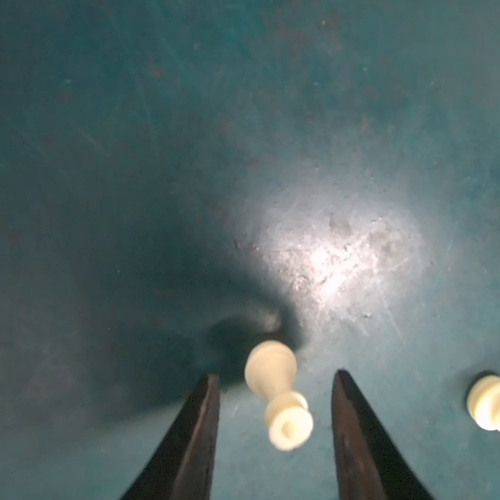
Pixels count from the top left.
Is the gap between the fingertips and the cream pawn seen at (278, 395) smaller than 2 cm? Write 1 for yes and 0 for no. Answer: 1
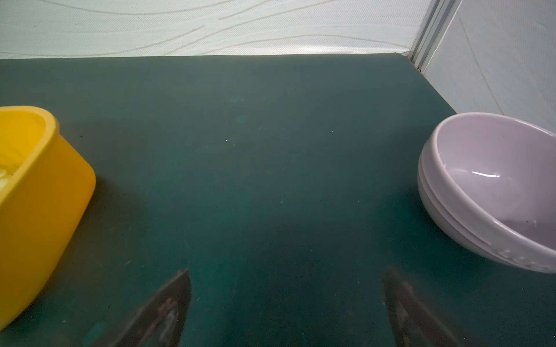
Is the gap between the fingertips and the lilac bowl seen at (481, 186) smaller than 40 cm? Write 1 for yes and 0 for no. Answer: 1
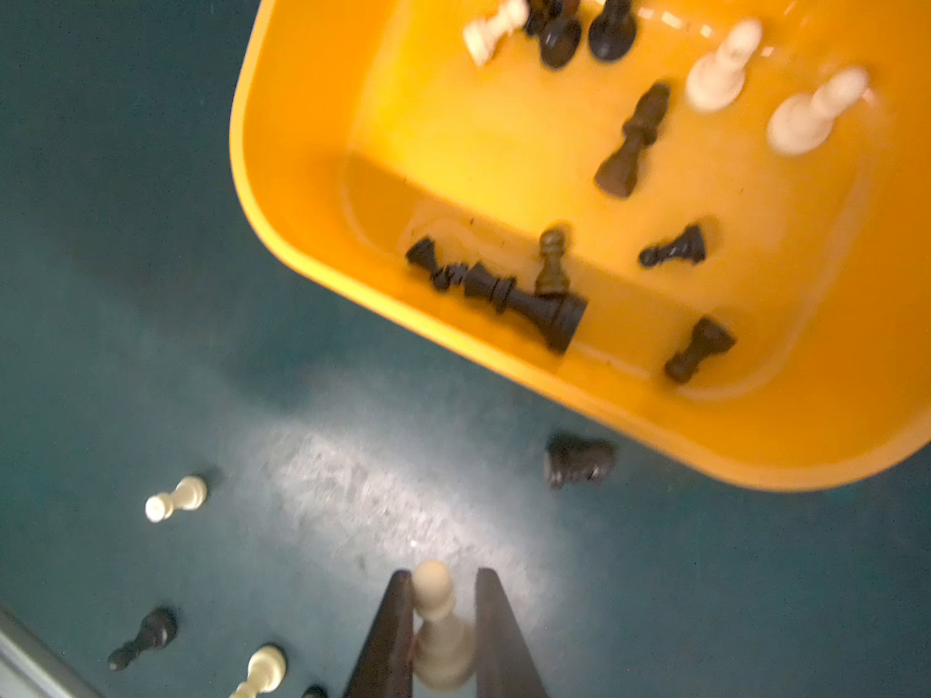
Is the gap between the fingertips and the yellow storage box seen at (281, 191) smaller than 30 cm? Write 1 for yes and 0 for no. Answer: 1
